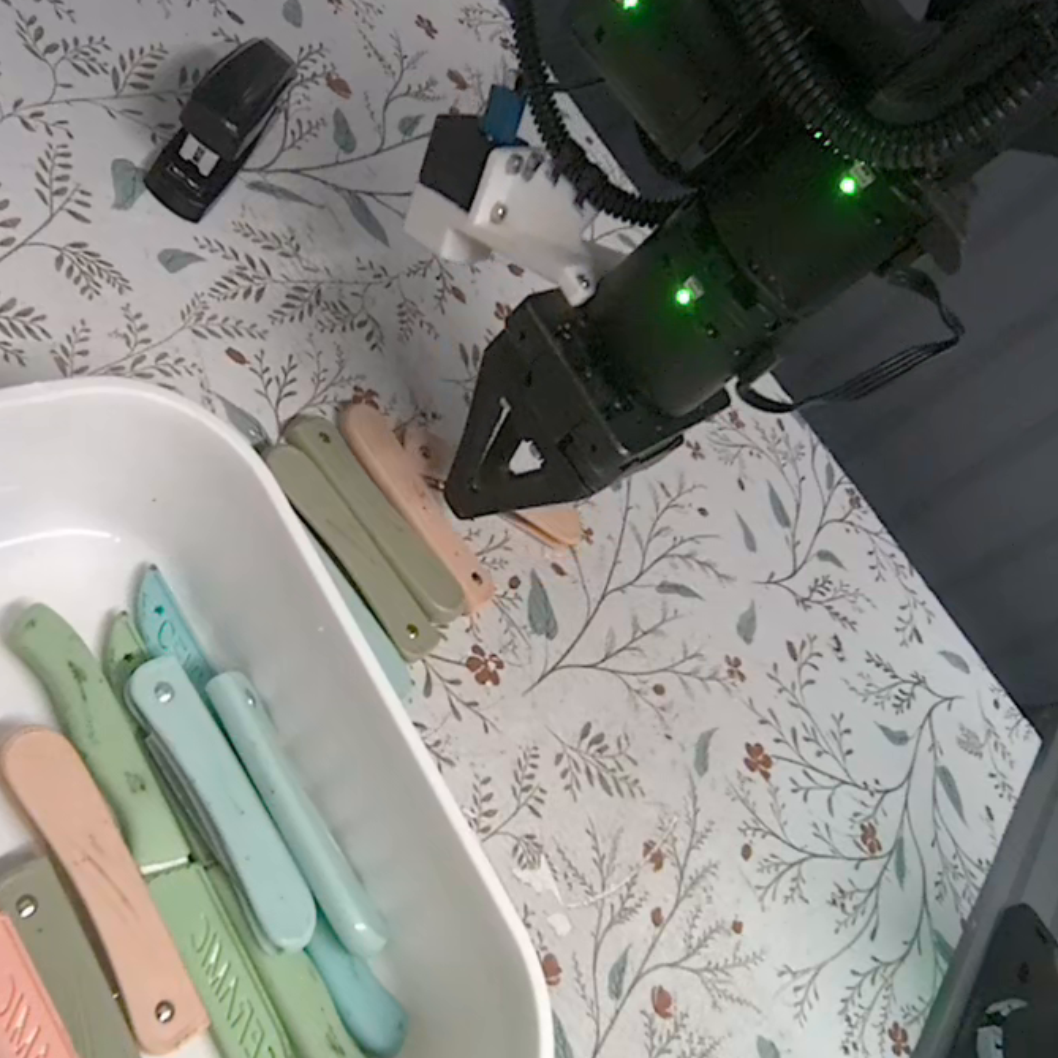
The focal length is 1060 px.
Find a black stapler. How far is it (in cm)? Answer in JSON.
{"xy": [219, 124], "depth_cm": 45.3}
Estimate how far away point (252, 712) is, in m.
0.356
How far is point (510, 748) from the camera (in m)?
0.438
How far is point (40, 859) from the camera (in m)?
0.310
